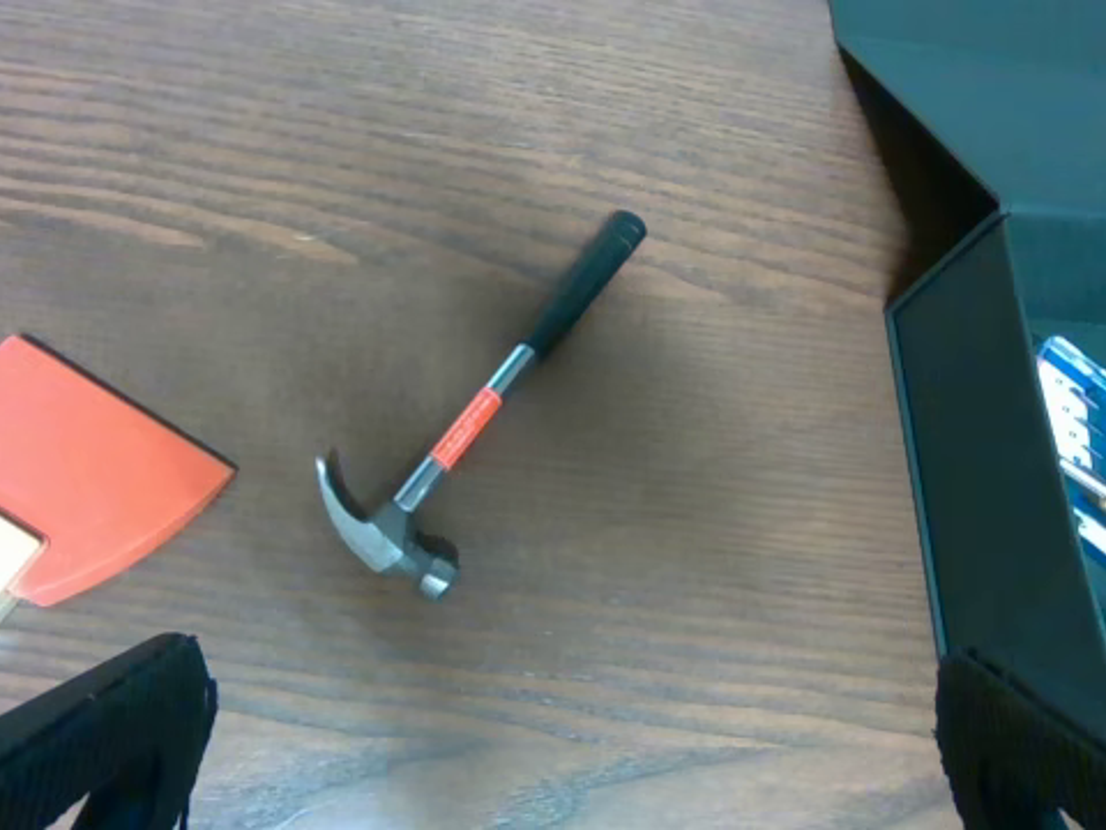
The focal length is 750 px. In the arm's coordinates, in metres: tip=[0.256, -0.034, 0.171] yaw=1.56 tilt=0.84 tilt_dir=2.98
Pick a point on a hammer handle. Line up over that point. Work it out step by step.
Hammer handle: pixel (604, 254)
Going straight down, the gripper lands at: (489, 696)
Gap right in the picture ~ 0.039 m
Gap up in the picture ~ 0.178 m
Picture right, in the arm's axes = (cos(yaw), sin(yaw)) = (cos(1.56), sin(1.56)) = (0.011, 1.000)
Picture up, in the arm's axes = (-sin(yaw), cos(yaw)) = (-1.000, 0.011)
Move = gap right * picture right + gap up * picture up = 0.039 * (0.011, 1.000) + 0.178 * (-1.000, 0.011) = (-0.178, 0.041) m
New position = tip + move = (0.256, -0.034) + (-0.178, 0.041) = (0.078, 0.007) m
Length of the move = sqrt((-0.178)**2 + 0.041**2) = 0.183 m
Lined up before moving (within 0.02 m)? 0.183 >= 0.02, so no
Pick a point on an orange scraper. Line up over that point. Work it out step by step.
Orange scraper: pixel (61, 483)
Going straight down, the gripper lands at: (489, 696)
Gap right in the picture ~ -0.152 m
Gap up in the picture ~ 0.066 m
Picture right, in the arm's axes = (cos(yaw), sin(yaw)) = (cos(1.56), sin(1.56)) = (0.011, 1.000)
Picture up, in the arm's axes = (-sin(yaw), cos(yaw)) = (-1.000, 0.011)
Move = gap right * picture right + gap up * picture up = -0.152 * (0.011, 1.000) + 0.066 * (-1.000, 0.011) = (-0.068, -0.151) m
New position = tip + move = (0.256, -0.034) + (-0.068, -0.151) = (0.188, -0.185) m
Length of the move = sqrt((-0.068)**2 + (-0.151)**2) = 0.166 m
Lined up before moving (within 0.02 m)? 0.166 >= 0.02, so no
